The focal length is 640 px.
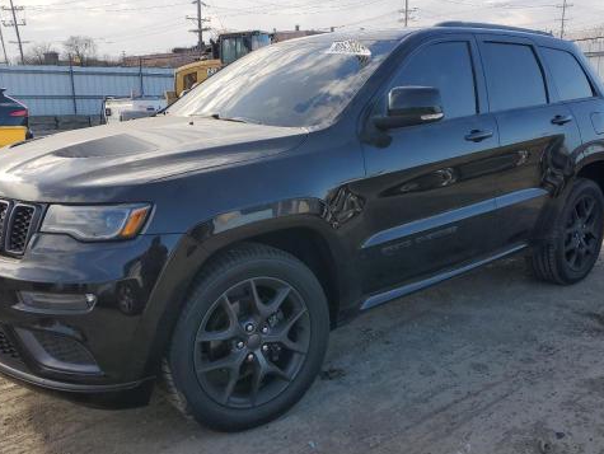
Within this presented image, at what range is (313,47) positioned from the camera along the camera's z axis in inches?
156

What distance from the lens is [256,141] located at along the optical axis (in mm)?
3002

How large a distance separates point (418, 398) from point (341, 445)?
61 cm

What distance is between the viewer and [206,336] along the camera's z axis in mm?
2755

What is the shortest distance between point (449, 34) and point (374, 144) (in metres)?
1.12

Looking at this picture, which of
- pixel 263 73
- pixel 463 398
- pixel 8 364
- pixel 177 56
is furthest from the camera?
pixel 177 56

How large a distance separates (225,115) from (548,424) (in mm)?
2363

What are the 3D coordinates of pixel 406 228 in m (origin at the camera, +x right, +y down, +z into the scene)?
(0.56, 0.01, 3.46)

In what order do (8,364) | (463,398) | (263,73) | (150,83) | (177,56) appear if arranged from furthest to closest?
1. (177,56)
2. (150,83)
3. (263,73)
4. (463,398)
5. (8,364)

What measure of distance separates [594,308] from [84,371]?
3.59m

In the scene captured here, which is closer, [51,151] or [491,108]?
[51,151]

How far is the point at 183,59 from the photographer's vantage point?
2048 inches

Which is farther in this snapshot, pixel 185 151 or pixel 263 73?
pixel 263 73

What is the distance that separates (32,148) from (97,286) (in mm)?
1187

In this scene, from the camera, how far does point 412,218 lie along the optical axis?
3.49 m

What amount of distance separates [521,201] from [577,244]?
1.00 metres

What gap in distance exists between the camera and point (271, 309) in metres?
2.93

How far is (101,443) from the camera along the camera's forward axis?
9.55ft

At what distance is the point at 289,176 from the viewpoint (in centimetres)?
291

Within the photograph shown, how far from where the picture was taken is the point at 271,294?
2.99 meters

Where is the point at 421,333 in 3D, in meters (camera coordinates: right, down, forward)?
(0.77, 0.69, 4.12)

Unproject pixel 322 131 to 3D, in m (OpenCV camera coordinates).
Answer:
(0.10, -0.47, 3.14)
